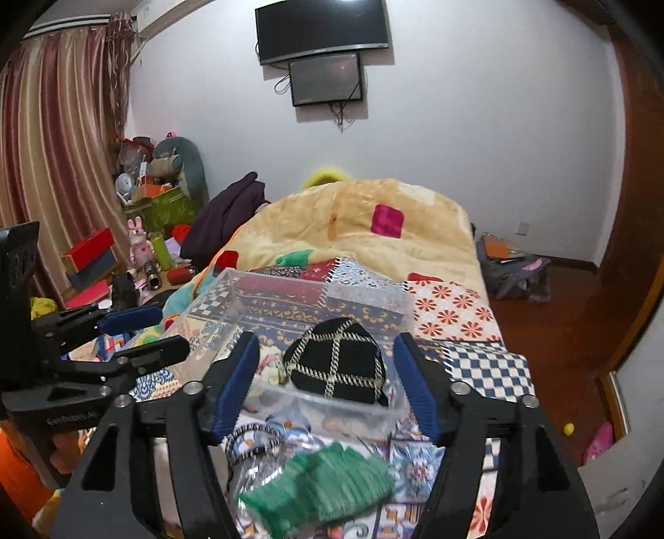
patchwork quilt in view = true
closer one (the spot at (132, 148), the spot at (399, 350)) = spot at (399, 350)
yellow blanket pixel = (373, 219)
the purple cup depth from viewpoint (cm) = not in view
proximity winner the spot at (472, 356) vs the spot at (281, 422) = spot at (281, 422)
